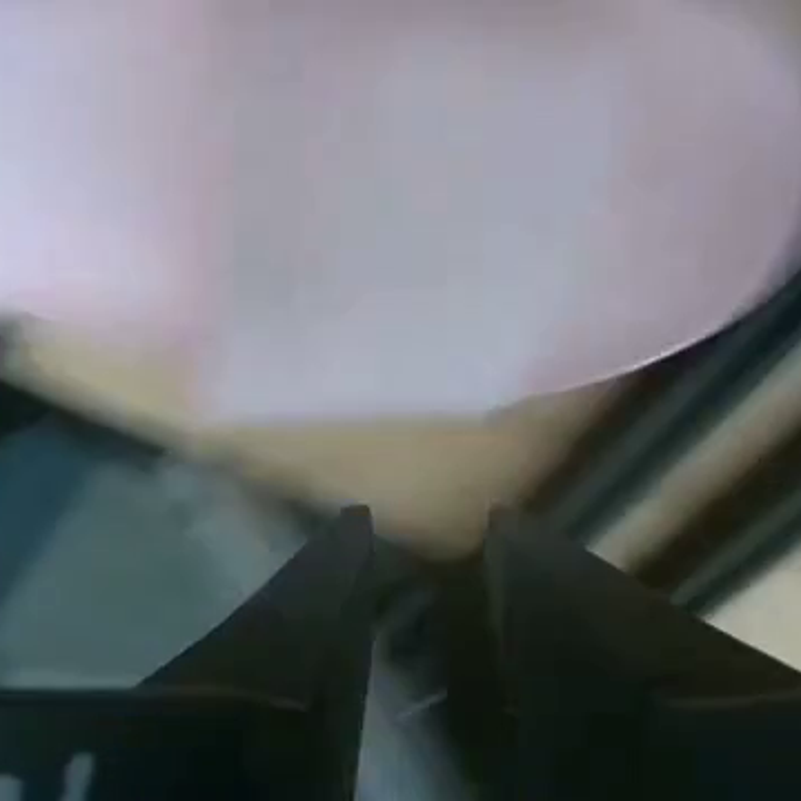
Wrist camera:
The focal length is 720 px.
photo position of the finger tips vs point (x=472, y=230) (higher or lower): lower
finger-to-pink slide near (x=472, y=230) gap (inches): 3
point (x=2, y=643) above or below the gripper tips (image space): below
